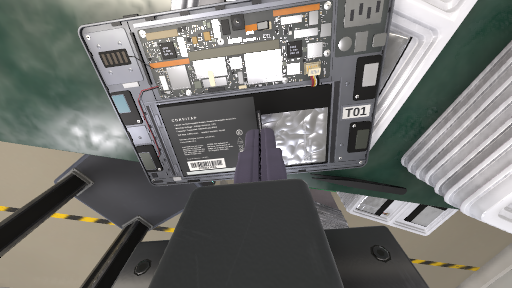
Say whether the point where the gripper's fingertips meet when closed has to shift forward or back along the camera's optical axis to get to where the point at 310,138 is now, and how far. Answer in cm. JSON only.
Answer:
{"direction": "forward", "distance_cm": 2.0}

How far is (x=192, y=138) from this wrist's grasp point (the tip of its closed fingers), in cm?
7.1

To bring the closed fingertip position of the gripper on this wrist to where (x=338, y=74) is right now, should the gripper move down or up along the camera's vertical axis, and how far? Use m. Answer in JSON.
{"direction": "up", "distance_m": 0.053}

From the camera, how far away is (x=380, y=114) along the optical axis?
0.615 ft

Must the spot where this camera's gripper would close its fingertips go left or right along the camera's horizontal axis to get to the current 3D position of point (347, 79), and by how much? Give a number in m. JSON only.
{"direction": "right", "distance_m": 0.074}

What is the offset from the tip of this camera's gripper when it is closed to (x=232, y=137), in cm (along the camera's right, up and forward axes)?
(-2.7, 0.1, 2.1)

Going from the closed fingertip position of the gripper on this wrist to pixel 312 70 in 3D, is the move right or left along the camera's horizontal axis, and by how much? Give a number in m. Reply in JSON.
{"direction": "right", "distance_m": 0.041}

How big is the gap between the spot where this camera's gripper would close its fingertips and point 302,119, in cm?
4.5

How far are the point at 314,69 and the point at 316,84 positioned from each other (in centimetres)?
1.6

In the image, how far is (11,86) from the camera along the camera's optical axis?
18.8cm

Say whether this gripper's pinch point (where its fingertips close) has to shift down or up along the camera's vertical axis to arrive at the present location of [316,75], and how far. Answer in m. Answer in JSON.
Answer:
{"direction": "up", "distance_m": 0.050}

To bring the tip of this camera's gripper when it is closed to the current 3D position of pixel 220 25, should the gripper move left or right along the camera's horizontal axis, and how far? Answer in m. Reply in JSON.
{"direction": "left", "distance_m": 0.031}

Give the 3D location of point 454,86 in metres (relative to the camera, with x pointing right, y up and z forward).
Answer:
(0.189, 0.055, 0.182)

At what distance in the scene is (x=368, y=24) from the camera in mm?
143

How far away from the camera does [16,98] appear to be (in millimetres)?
194

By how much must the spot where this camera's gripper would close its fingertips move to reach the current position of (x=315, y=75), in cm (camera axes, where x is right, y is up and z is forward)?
(4.5, 5.0, -1.2)

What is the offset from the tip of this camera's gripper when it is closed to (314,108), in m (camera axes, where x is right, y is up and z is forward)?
(0.049, 0.027, 0.006)

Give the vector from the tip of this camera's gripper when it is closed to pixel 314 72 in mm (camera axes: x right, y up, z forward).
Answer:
(43, 52, -15)
